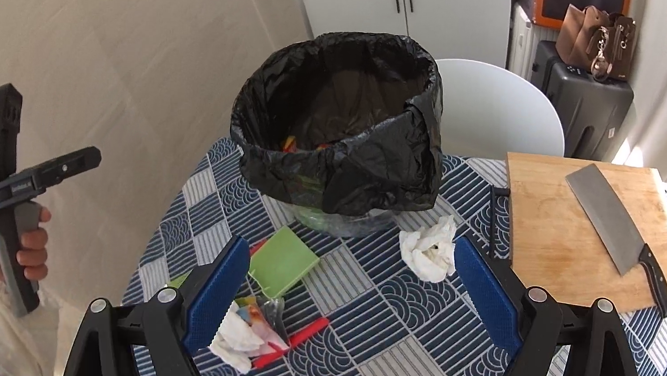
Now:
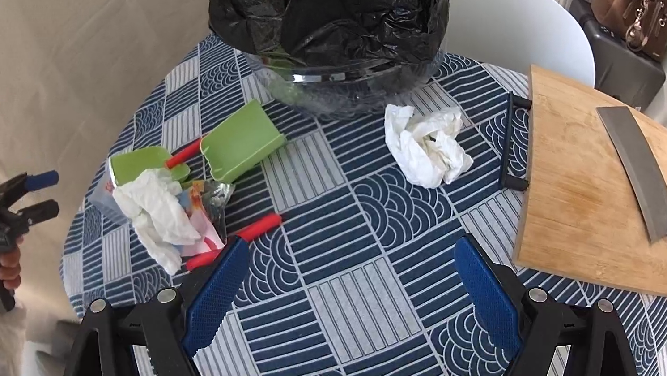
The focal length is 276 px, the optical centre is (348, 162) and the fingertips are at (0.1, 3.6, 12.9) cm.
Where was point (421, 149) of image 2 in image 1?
[428, 258]
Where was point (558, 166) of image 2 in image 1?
[535, 242]
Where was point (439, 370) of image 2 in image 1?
out of view
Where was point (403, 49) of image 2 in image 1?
[412, 203]
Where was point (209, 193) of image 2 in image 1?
[263, 306]
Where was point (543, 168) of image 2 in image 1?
[522, 247]
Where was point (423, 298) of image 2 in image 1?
[444, 358]
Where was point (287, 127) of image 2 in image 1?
[315, 244]
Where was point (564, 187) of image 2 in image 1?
[541, 257]
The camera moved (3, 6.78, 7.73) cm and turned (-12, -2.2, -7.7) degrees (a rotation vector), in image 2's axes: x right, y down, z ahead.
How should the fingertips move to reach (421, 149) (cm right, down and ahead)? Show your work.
In image 1: (428, 258)
Lens distortion: too large to triangulate
Estimated depth ≈ 21.6 cm
Right of the camera ≈ 5.9 cm
Down from the camera ≈ -1.1 cm
Offset = (right, down, depth) − fingertips = (5.9, -1.1, 21.6) − (0.1, 3.6, 12.9) = (5.8, -4.7, 8.7) cm
Would closing now pinch that exact spot? no
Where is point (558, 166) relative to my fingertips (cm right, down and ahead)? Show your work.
In image 1: (535, 242)
Lens distortion: too large to triangulate
Estimated depth ≈ 21.3 cm
Right of the camera ≈ 20.6 cm
Down from the camera ≈ 0.4 cm
Offset = (right, down, depth) − fingertips = (20.6, 0.4, 21.3) − (0.1, 3.6, 12.9) = (20.5, -3.2, 8.4) cm
Would closing now pinch that exact spot? no
